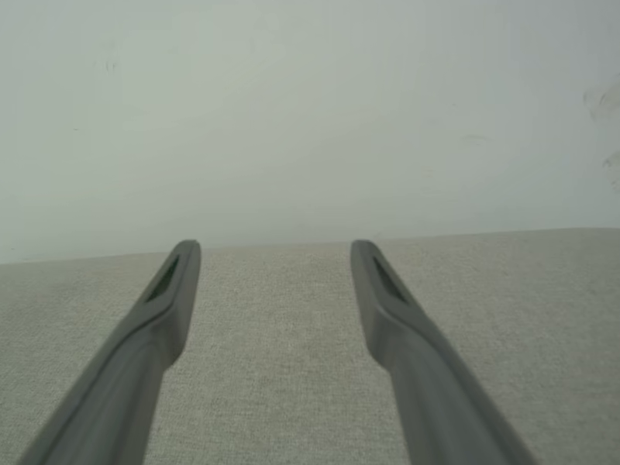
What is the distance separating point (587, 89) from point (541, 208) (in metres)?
0.180

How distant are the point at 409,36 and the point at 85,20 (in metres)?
0.488

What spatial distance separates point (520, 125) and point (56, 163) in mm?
783

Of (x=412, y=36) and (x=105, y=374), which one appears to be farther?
(x=412, y=36)

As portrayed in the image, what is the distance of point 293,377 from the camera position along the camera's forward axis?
0.893 ft

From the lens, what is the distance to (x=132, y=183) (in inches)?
26.14

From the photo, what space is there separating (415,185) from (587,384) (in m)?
0.412

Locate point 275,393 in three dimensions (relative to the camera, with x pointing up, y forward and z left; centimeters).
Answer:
(-11.1, 26.1, 2.4)

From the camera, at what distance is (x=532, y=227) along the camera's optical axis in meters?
0.642

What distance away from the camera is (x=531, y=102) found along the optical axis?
0.562 metres

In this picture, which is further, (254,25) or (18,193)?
(18,193)

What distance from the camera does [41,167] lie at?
2.191ft

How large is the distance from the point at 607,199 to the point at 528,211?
0.366ft

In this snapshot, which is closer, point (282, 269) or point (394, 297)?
point (394, 297)

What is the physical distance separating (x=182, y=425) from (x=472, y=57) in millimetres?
564

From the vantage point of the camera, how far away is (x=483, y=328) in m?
0.304

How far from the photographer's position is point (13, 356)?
12.39 inches

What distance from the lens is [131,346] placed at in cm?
7.1

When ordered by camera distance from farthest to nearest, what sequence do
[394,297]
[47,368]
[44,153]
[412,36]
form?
[44,153] > [412,36] > [47,368] > [394,297]

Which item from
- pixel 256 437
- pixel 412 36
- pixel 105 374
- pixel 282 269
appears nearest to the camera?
pixel 105 374

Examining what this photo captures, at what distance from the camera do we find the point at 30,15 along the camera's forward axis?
550mm

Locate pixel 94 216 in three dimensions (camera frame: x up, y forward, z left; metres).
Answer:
(0.031, 0.704, 0.421)

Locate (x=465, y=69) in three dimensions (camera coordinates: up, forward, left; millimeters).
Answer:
(227, 547, -215)
